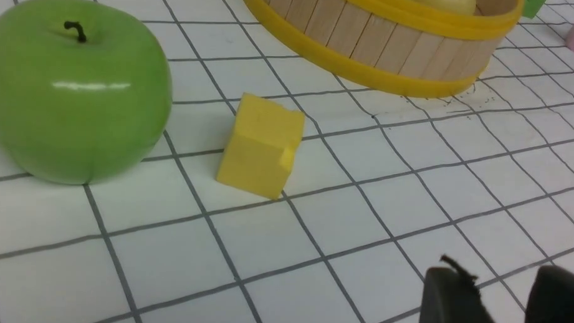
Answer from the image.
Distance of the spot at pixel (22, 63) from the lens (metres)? 0.209
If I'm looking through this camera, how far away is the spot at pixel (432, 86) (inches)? 15.8
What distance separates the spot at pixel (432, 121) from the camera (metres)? 0.389
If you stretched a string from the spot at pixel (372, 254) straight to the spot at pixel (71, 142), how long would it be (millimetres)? 152
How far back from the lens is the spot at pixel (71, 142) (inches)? 8.7
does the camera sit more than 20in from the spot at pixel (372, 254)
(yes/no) no
